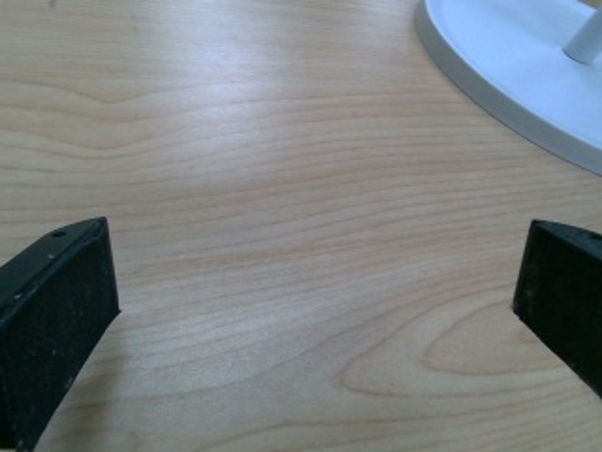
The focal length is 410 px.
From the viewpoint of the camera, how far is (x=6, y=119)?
13.2cm

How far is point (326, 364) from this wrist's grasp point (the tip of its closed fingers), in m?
0.037

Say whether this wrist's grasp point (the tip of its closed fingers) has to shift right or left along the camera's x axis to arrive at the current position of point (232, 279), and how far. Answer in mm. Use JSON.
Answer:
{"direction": "left", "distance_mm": 23}

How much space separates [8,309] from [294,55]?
18.0 centimetres

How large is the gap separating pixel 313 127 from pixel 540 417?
0.128 metres

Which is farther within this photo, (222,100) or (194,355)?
(222,100)

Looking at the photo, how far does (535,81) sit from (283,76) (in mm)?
145

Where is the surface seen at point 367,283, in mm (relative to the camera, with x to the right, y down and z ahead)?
(21, 19, 135)

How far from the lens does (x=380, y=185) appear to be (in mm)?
164

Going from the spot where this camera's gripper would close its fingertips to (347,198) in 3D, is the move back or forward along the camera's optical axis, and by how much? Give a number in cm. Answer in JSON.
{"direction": "forward", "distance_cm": 4.3}

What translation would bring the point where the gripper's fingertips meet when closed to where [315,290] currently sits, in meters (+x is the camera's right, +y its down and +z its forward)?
(0.002, 0.018, 0.016)

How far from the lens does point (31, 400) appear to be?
6.1 centimetres

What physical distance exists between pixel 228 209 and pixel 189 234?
17mm

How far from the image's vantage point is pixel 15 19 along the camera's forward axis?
0.163 meters

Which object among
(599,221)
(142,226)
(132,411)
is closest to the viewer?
(132,411)

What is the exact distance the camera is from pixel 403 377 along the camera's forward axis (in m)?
0.119

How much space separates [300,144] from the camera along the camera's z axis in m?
0.166

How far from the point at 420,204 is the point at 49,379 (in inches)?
5.41

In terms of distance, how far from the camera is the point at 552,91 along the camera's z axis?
233mm

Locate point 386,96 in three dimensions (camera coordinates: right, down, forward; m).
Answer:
(0.041, -0.063, 0.203)

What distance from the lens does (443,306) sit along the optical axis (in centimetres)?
13.8

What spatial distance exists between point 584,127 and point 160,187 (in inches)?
8.29

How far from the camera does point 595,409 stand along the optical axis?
0.131 m

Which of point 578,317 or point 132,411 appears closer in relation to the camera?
point 578,317

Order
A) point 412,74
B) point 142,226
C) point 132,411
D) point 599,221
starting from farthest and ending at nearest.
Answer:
point 412,74 → point 599,221 → point 142,226 → point 132,411

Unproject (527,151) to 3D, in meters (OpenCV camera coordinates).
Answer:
(0.111, -0.037, 0.209)

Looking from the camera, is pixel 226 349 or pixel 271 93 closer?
pixel 226 349
